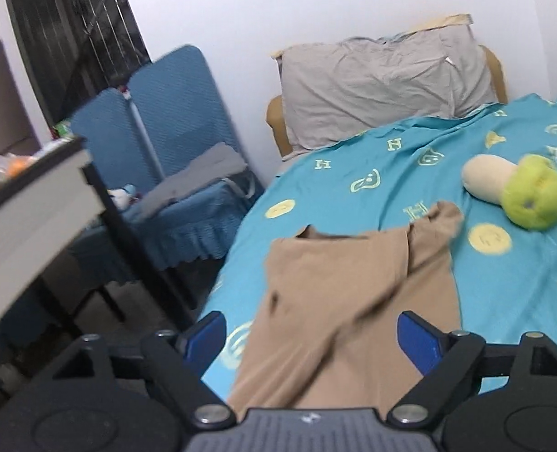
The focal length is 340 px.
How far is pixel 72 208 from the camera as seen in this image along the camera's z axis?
69.4 cm

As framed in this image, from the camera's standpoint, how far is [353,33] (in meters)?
1.044

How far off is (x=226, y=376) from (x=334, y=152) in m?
0.700

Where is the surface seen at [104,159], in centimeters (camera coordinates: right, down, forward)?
(-83.3, -31.6, 143.3)

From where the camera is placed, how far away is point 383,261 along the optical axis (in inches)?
16.89

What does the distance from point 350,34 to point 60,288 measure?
73.87 inches

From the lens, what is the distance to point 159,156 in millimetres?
1408

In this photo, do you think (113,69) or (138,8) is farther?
(113,69)

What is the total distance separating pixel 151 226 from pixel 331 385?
0.951m

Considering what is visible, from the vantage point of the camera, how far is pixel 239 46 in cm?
117.6

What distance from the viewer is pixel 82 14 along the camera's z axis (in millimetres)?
1309

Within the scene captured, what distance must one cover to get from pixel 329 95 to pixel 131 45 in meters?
1.049

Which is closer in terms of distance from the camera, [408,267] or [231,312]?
[408,267]

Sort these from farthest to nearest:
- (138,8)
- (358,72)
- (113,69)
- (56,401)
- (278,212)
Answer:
(113,69) → (138,8) → (358,72) → (278,212) → (56,401)

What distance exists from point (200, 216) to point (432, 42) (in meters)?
0.944

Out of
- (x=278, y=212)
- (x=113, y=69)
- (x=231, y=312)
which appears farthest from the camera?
(x=113, y=69)

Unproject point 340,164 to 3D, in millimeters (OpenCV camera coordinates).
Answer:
(158, -159, 849)

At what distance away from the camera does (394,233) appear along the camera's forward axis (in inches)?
18.56

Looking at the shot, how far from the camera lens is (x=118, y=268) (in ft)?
4.128

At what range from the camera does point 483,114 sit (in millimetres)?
810

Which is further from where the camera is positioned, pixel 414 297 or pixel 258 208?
pixel 258 208

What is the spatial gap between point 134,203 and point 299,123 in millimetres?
795

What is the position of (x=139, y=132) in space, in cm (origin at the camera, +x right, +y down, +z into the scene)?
(-65.2, -43.2, 142.8)
